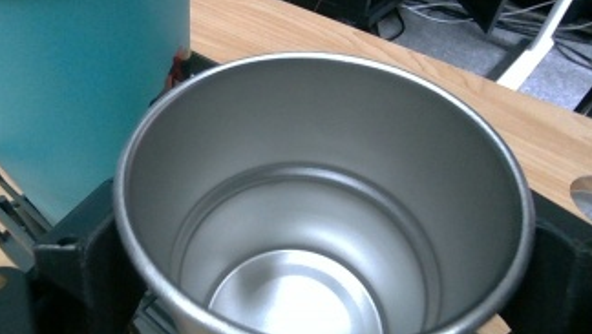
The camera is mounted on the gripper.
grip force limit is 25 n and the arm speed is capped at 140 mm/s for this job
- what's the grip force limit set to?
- the grip force limit is 25 n.
- How far is it from the spot at pixel (406, 15) over to the point seen at (44, 66)?
- about 191.9cm
- Work out how far the spot at pixel (578, 157) is from the camera's viewpoint.
- about 28.5cm
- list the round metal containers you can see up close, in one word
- cup
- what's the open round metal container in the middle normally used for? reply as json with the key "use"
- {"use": "holding drinks"}
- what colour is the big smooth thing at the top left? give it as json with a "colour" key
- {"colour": "teal"}
- Need to know the nearer one: the spot at pixel (105, 146) or the point seen at (44, 66).
- the point seen at (44, 66)
